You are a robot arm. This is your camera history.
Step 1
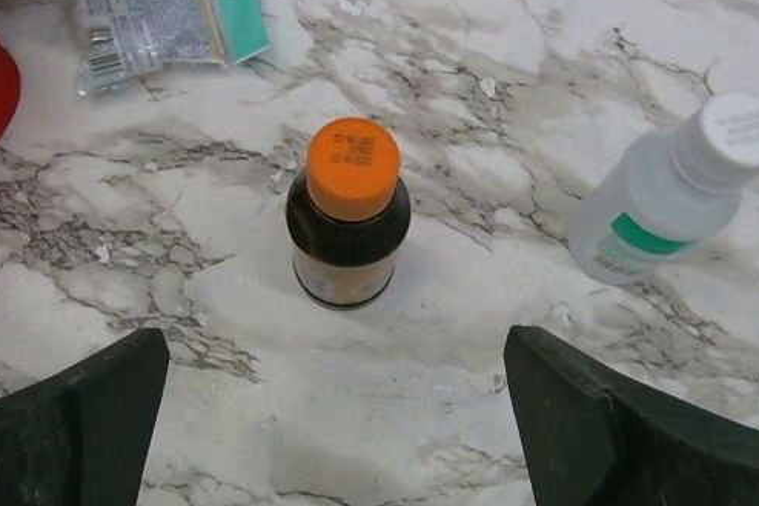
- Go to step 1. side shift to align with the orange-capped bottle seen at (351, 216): 4mm right
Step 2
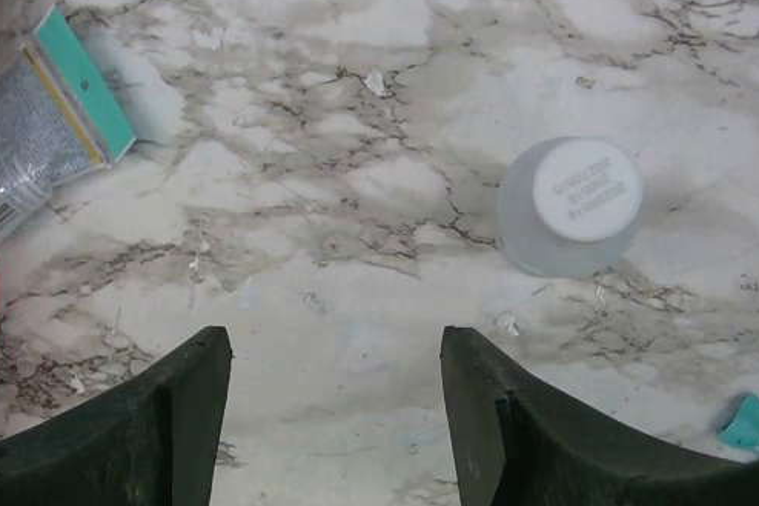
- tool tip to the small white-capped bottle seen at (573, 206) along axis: 33mm
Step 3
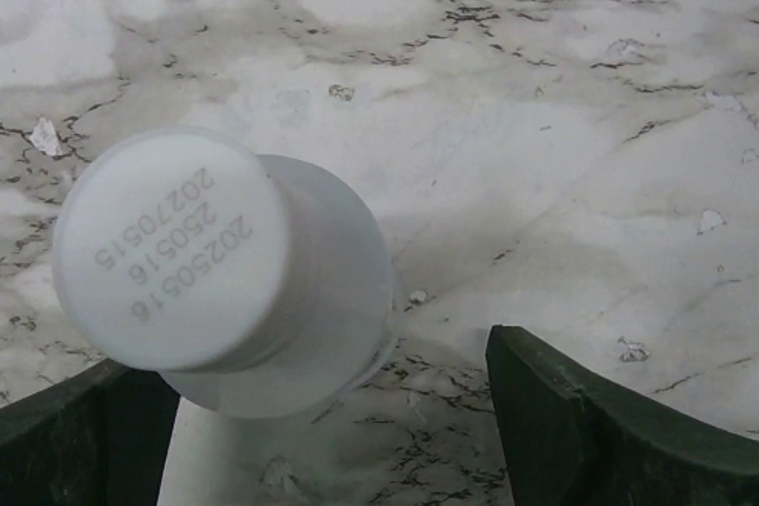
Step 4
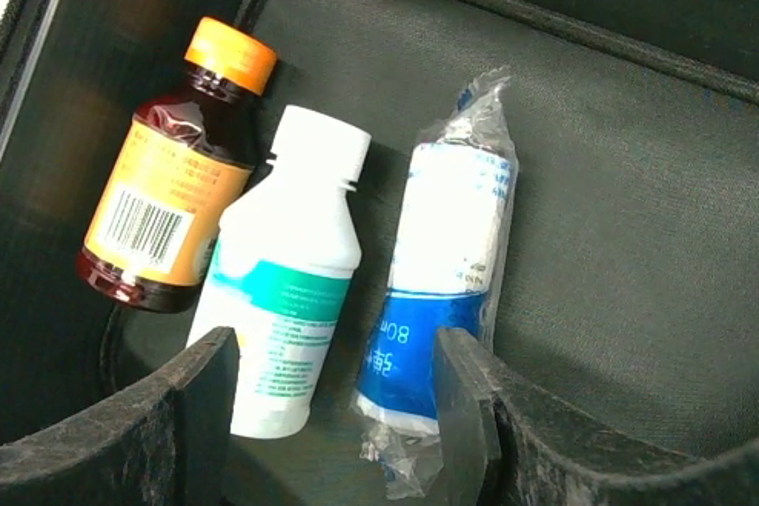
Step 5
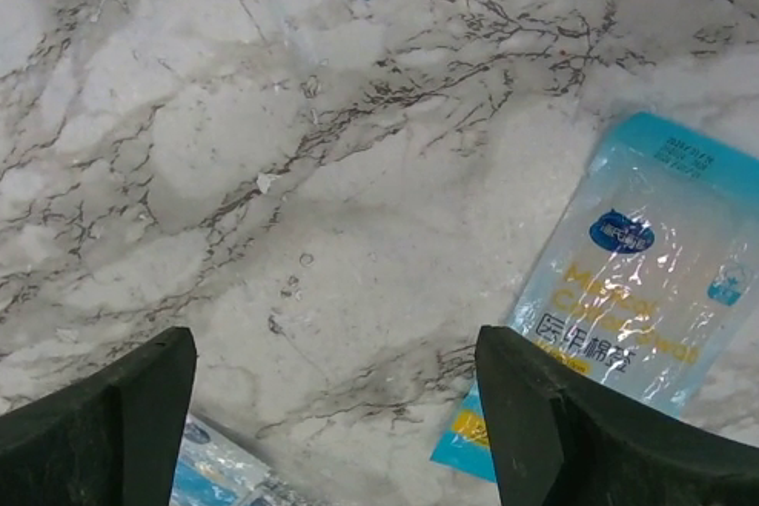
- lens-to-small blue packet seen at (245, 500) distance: 297mm
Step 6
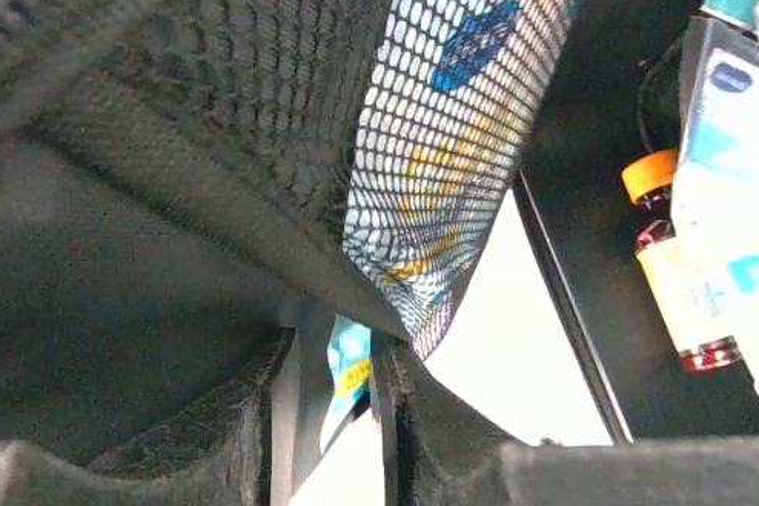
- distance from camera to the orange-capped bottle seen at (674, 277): 273mm
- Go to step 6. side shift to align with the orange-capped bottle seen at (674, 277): 150mm right
